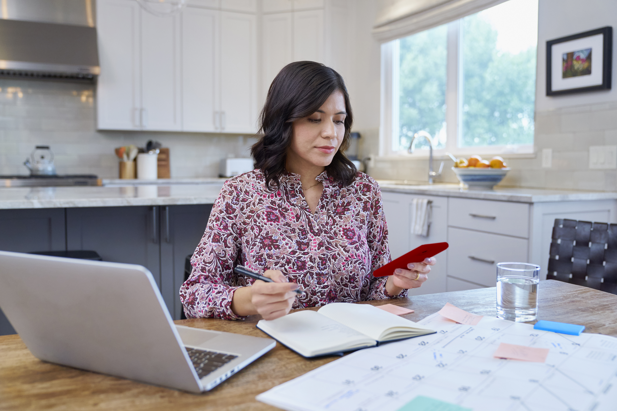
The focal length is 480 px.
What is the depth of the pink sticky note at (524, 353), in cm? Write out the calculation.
Edges: (496, 349), (546, 356)
True span ≈ 7.9 cm
Apparent span = sqrt((546 - 496)^2 + (356 - 349)^2) = 50 px
Distance = focal length * true span / apparent span = 480 * 7.9 / 50 = 75.8 cm
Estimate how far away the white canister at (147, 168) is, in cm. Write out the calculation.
Edges: (147, 153), (147, 179)
True span ≈ 24.0 cm
Apparent span = 179 - 153 = 26 px
Distance = focal length * true span / apparent span = 480 * 24.0 / 26 = 443.1 cm
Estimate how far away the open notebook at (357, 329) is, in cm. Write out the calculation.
Edges: (257, 323), (435, 331)
True span ≈ 31.2 cm
Apparent span = sqrt((435 - 257)^2 + (331 - 323)^2) = 178 px
Distance = focal length * true span / apparent span = 480 * 31.2 / 178 = 84.1 cm
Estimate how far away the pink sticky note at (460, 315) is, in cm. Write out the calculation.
Edges: (442, 308), (478, 322)
True span ≈ 7.7 cm
Apparent span = sqrt((478 - 442)^2 + (322 - 308)^2) = 39 px
Distance = focal length * true span / apparent span = 480 * 7.7 / 39 = 94.8 cm
